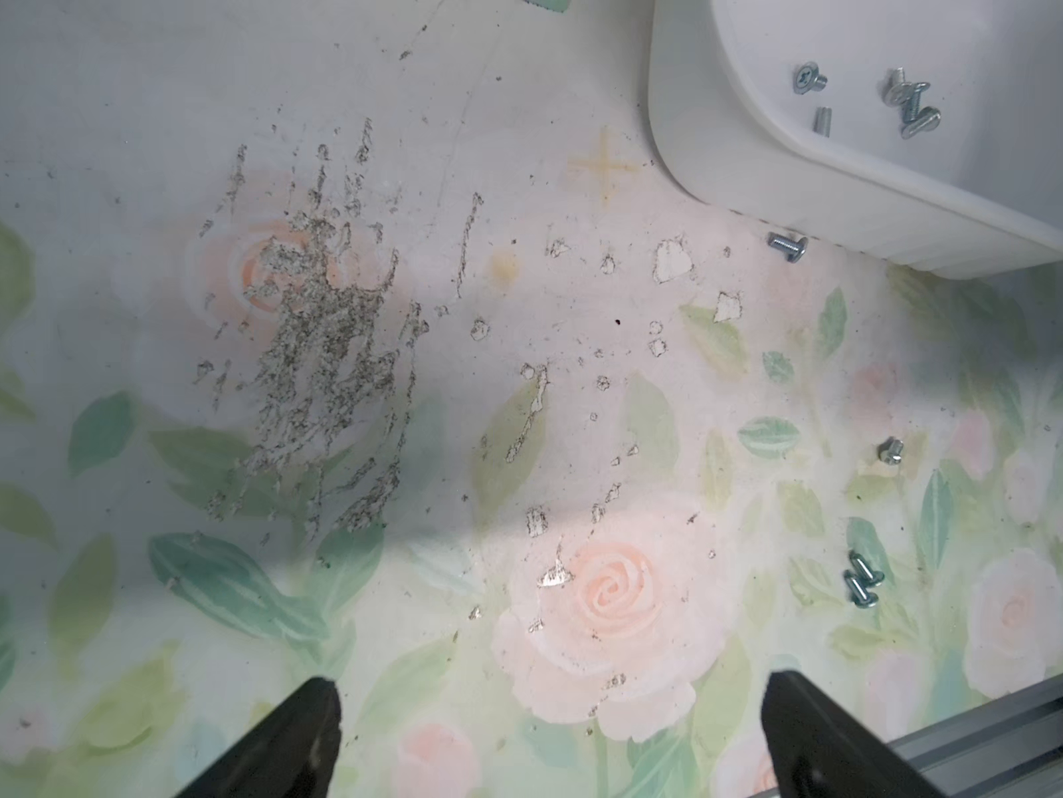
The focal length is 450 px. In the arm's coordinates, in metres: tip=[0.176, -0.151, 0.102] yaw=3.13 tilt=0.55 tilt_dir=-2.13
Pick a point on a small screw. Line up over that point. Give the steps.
Small screw: at (795, 247)
Where the gripper would land: (487, 551)
Gap right in the image ≈ 0.152 m
Gap up in the image ≈ 0.129 m
Image right, in the arm's axes = (cos(yaw), sin(yaw)) = (cos(3.13), sin(3.13)) = (-1.000, 0.012)
Image up, in the arm's axes = (-sin(yaw), cos(yaw)) = (-0.012, -1.000)
Move = gap right * image right + gap up * image up = 0.152 * (-1.000, 0.012) + 0.129 * (-0.012, -1.000) = (-0.154, -0.127) m
Target = tip + move = (0.176, -0.151) + (-0.154, -0.127) = (0.022, -0.278) m
Distance to move = sqrt((-0.154)^2 + (-0.127)^2) = 0.200 m
Lined up to begin with (within 0.02 m)? 0.200 >= 0.02, so no
